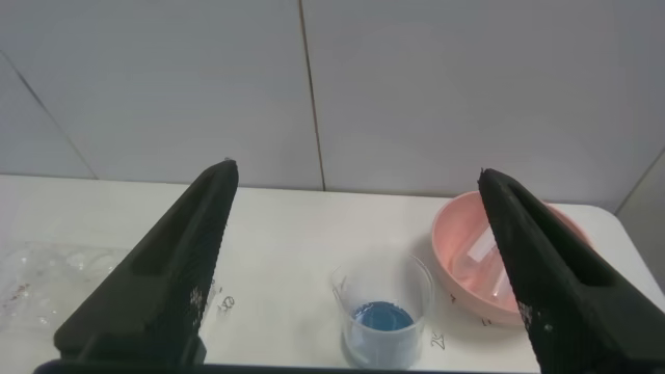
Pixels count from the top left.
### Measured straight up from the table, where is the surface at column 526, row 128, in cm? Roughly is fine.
11

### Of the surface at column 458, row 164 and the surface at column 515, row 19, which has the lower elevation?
surface at column 458, row 164

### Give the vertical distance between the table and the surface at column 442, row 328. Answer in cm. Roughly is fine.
0

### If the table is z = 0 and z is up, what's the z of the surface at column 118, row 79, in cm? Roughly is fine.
19

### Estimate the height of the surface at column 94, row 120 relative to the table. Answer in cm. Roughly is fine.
12

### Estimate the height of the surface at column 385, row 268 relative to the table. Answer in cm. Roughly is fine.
0

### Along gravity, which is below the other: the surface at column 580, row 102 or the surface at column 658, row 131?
surface at column 658, row 131

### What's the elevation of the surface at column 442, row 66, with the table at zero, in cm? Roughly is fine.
19

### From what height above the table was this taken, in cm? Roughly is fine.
35

